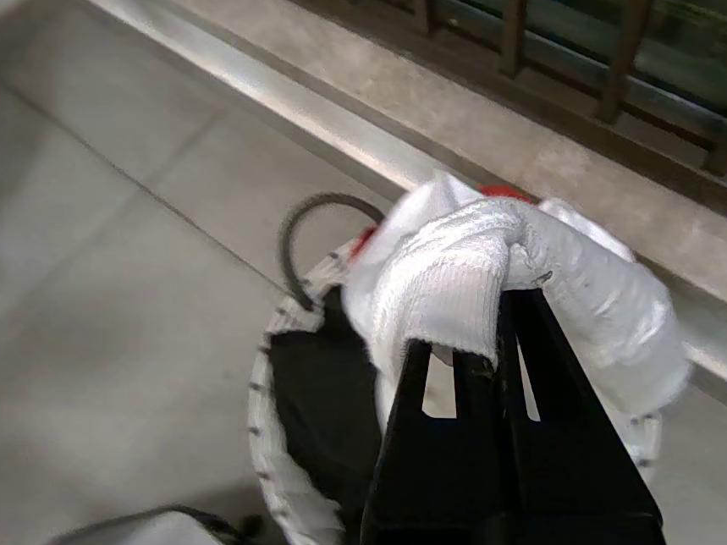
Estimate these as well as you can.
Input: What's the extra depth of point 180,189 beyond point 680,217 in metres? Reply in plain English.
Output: Just about 0.536 m.
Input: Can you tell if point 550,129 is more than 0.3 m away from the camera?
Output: yes
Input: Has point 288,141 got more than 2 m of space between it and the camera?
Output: no
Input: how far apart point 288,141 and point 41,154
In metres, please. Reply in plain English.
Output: It comes to 0.526 m.
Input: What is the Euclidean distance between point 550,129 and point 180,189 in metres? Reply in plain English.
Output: Somewhere around 0.731 m.
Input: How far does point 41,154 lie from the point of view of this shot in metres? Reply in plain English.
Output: It's about 1.214 m away.
